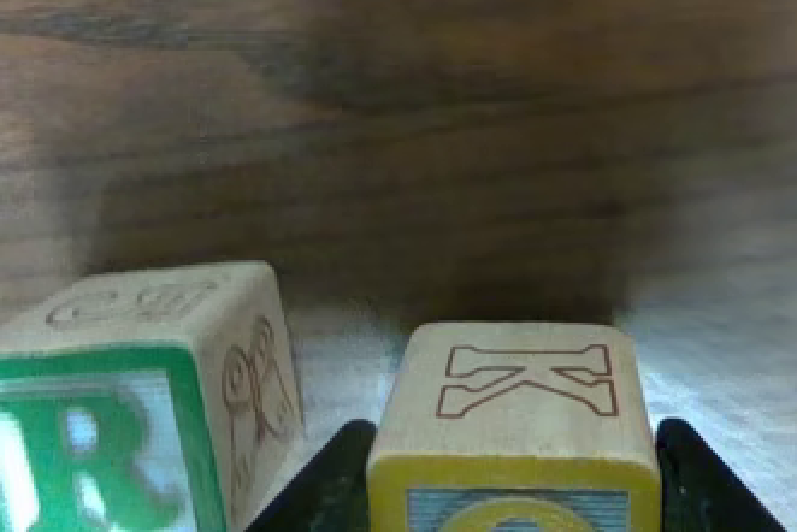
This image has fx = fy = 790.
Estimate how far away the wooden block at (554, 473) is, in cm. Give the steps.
Actual span ≈ 2.9 cm
Edge pixels: (369, 473), (658, 473)
Apparent span = 658 − 369 = 289 px
Depth = focal length × actual span ÷ apparent span = 790 × 2.9 ÷ 289 = 7.9 cm
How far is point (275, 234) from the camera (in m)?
0.113
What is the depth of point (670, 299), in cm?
11.4
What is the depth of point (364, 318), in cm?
11.6
